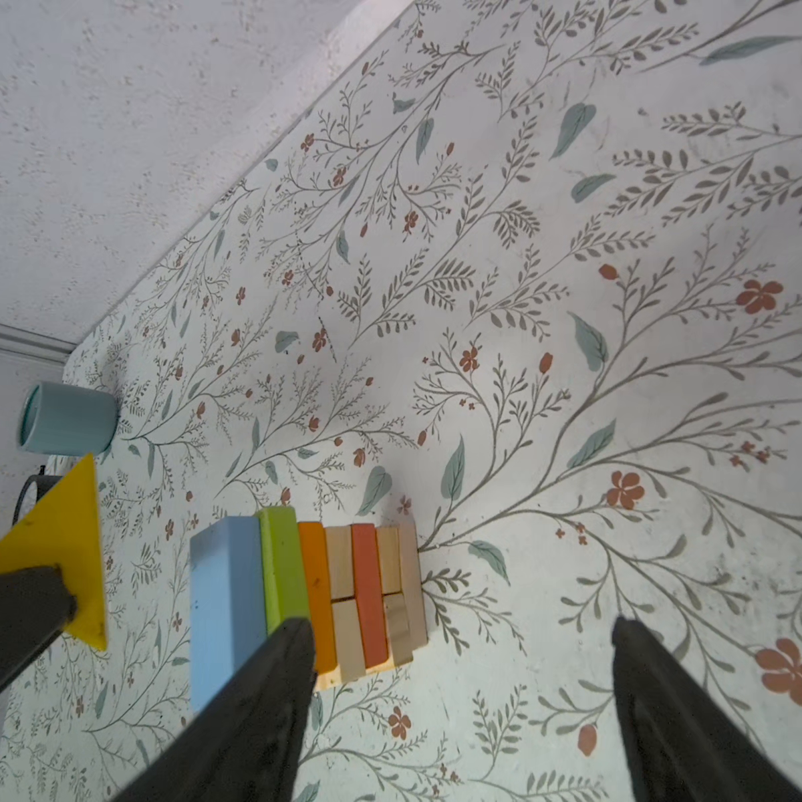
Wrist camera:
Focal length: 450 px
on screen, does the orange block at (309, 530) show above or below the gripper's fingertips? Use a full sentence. The orange block at (309, 530) appears above the gripper's fingertips in the 2D image.
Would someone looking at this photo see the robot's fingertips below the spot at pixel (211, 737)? No.
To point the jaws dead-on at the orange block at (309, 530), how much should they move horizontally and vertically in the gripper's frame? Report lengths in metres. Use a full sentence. The sideways and vertical offset from the gripper's axis to the orange block at (309, 530) is 0.067 m left and 0.055 m down.
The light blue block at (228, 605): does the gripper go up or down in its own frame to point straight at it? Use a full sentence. In the end effector's frame, the vertical direction toward the light blue block at (228, 605) is down.
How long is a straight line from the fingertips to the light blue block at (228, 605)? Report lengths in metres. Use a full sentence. Right now, the light blue block at (228, 605) is 0.113 m from the gripper tips.
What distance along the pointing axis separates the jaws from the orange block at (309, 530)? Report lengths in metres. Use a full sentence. Moving straight along its axis, the tool tip reaches the level of the orange block at (309, 530) after 0.092 m.
